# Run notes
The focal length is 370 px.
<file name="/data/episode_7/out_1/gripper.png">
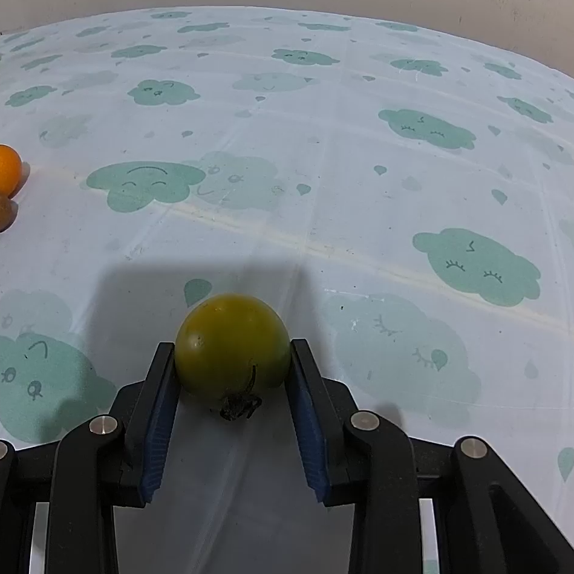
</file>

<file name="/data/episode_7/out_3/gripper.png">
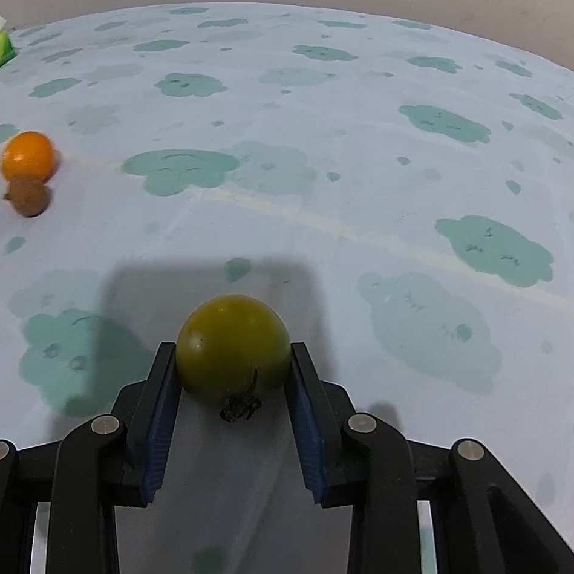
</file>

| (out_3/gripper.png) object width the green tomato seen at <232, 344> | 1.3 inches. |
